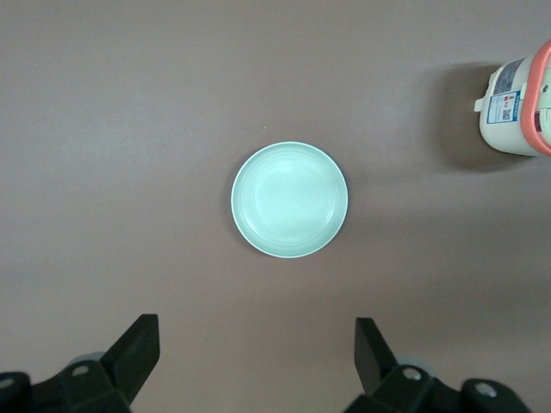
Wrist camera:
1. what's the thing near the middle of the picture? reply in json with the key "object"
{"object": "plate"}
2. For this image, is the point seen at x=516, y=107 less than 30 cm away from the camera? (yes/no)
no
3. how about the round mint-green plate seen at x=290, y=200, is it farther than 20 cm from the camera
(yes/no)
yes
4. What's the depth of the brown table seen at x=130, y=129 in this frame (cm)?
52.2
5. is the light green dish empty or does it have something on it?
it's empty
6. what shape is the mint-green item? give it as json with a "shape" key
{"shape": "round"}
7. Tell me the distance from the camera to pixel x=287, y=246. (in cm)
55.4
